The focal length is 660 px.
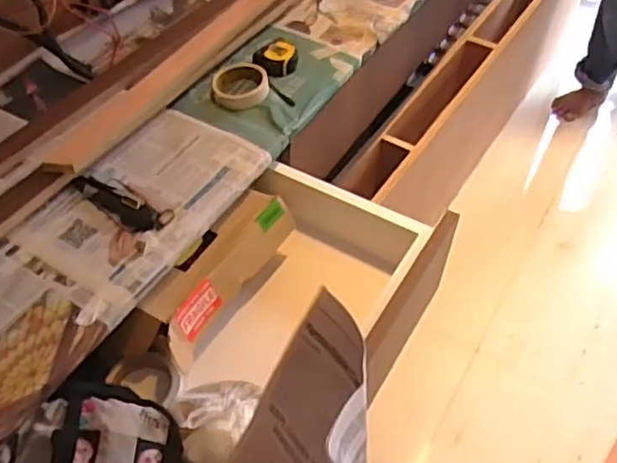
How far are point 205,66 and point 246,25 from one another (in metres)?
0.106

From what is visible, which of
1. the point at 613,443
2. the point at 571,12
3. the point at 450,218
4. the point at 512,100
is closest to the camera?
the point at 450,218

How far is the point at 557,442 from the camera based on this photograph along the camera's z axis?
4.910 feet

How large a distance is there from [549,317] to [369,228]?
939 mm

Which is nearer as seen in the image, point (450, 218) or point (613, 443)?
point (450, 218)

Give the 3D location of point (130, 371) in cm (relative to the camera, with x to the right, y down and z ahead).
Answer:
(-24.1, 18.9, 87.3)

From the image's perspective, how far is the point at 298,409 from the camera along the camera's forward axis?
1.719 feet

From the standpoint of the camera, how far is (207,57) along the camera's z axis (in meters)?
1.076

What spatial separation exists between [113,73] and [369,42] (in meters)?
0.447

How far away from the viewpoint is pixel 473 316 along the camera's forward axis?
172.2 cm

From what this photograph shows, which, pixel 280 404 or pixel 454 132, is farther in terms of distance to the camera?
pixel 454 132

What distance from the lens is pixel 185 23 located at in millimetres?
1149

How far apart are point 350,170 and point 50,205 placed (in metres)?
0.729

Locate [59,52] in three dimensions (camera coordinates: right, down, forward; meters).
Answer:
(-0.408, -0.293, 1.056)

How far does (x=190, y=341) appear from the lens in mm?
851

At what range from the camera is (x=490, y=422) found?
1.532m

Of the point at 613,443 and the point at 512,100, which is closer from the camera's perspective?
the point at 613,443

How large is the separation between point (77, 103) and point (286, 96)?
1.093ft

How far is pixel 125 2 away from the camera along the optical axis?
1.191 metres

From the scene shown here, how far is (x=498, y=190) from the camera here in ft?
6.624

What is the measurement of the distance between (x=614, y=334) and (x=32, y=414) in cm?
144.1

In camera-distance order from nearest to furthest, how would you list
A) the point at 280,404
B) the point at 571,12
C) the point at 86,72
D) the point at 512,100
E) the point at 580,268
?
the point at 280,404, the point at 86,72, the point at 580,268, the point at 512,100, the point at 571,12

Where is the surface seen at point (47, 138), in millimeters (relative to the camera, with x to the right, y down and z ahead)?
(-394, -141, 973)
